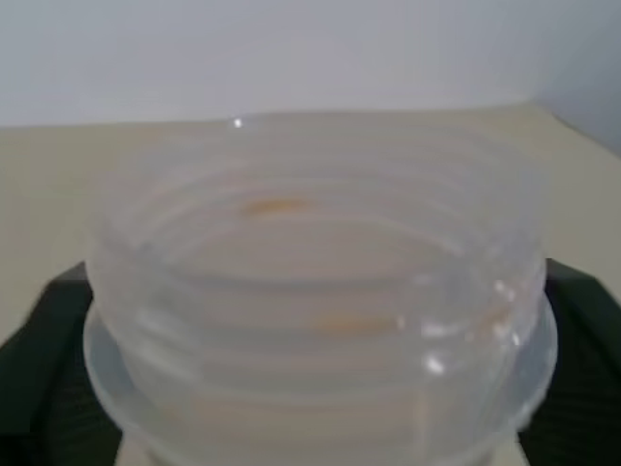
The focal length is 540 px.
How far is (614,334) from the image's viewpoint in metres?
0.070

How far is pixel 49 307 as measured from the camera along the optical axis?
0.225 feet

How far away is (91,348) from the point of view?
0.222 ft

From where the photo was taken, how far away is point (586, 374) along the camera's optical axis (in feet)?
0.228

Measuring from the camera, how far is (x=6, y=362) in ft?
0.200

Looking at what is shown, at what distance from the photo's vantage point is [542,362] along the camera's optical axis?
0.075 metres

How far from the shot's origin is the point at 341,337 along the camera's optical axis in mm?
73

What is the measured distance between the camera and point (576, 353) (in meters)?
0.071

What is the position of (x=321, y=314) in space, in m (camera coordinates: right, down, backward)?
(0.002, 0.012, -0.080)

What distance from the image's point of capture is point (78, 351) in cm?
6.5
